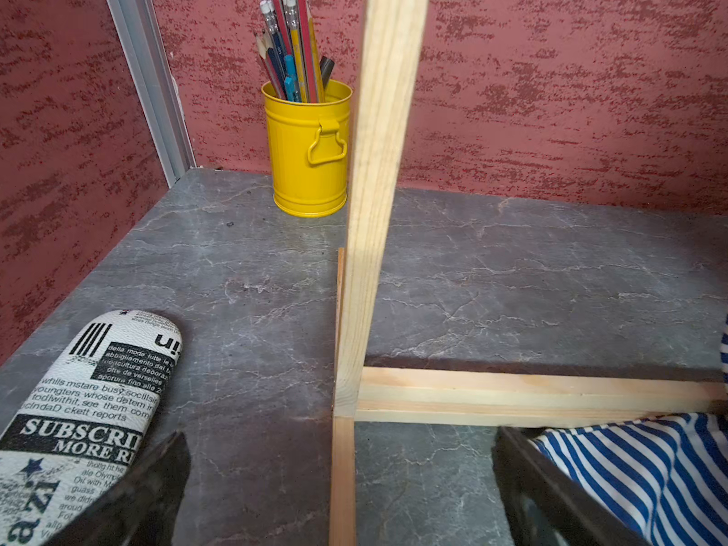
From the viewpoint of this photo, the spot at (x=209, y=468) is 17 cm away.
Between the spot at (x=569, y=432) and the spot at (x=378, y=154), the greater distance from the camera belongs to the spot at (x=569, y=432).
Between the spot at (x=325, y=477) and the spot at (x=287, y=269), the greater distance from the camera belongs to the spot at (x=287, y=269).
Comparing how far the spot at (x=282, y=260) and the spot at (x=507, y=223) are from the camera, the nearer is the spot at (x=282, y=260).
